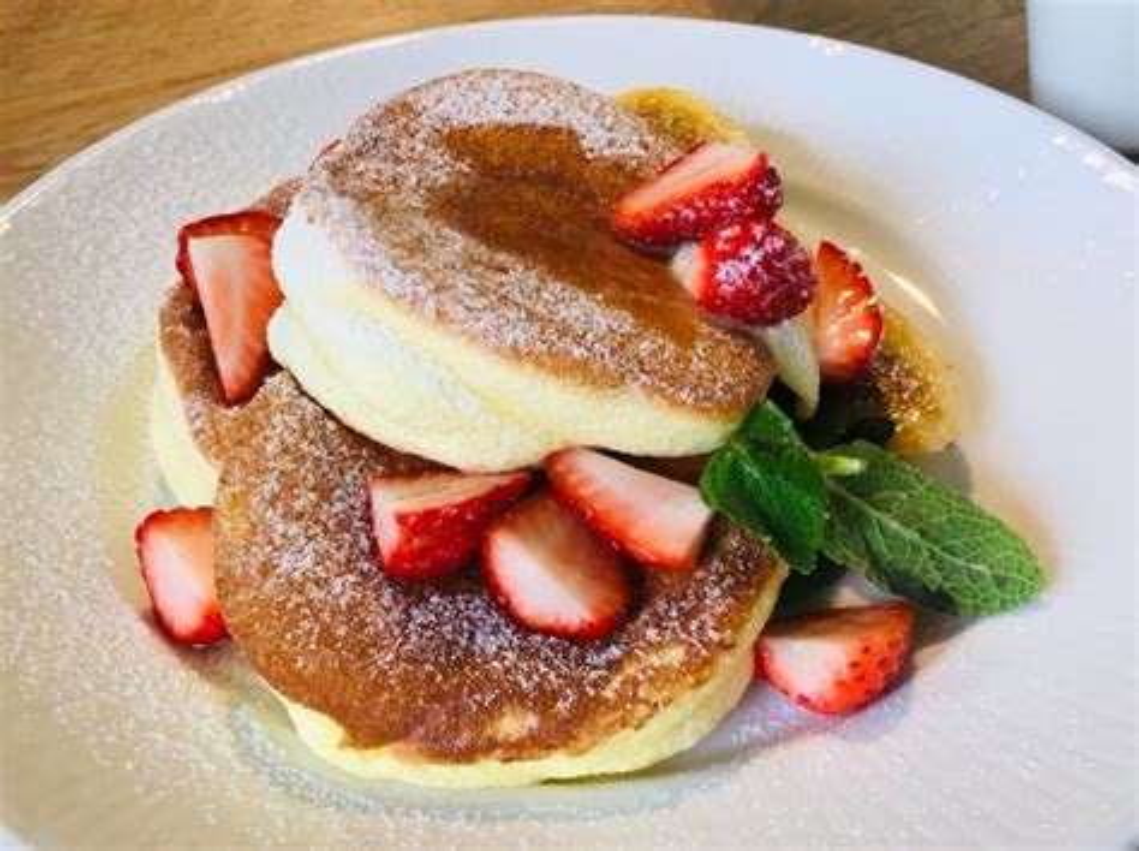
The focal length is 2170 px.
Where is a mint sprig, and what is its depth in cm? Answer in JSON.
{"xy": [868, 518], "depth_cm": 41.0}
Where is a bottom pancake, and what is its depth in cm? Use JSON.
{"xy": [455, 628], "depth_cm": 39.5}
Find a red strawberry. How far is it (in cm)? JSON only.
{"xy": [234, 292], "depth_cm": 45.4}
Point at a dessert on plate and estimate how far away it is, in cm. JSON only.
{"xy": [541, 438], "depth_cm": 41.0}
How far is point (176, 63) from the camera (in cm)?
60.4
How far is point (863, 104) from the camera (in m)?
0.523
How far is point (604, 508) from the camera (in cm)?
40.2
